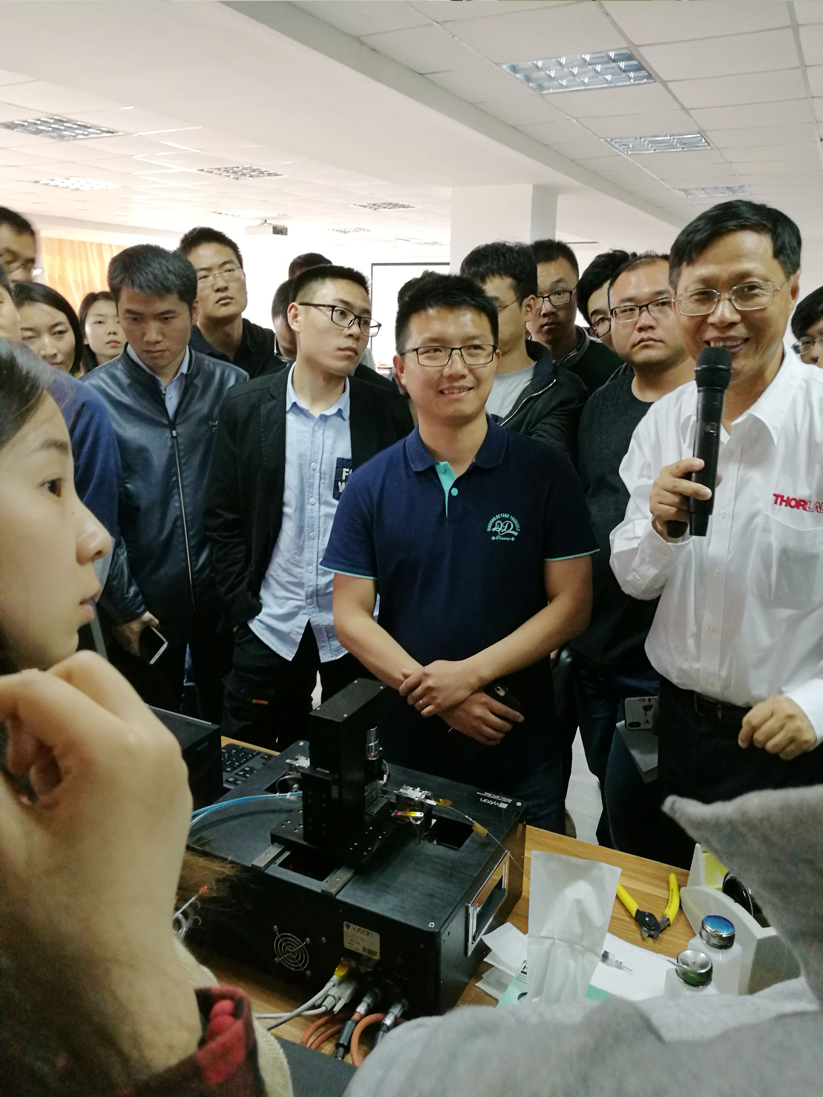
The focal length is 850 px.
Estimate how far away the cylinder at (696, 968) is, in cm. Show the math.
Endpoints: (694, 950), (694, 987)
Physical span ≈ 4.3 cm
Apparent span = 987 - 950 = 37 px
Distance from the camera = focal length × physical span / apparent span = 850 × 4.3 / 37 = 98.8 cm
